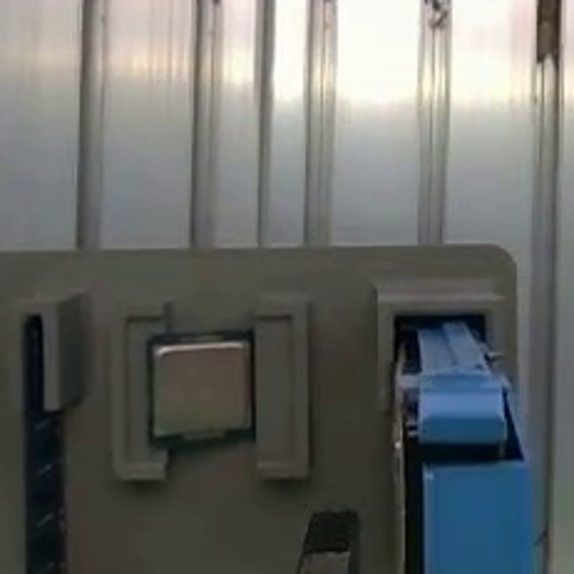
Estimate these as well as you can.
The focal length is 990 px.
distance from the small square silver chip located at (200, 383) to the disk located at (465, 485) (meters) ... 0.162
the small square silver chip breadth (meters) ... 0.032
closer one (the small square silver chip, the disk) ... disk
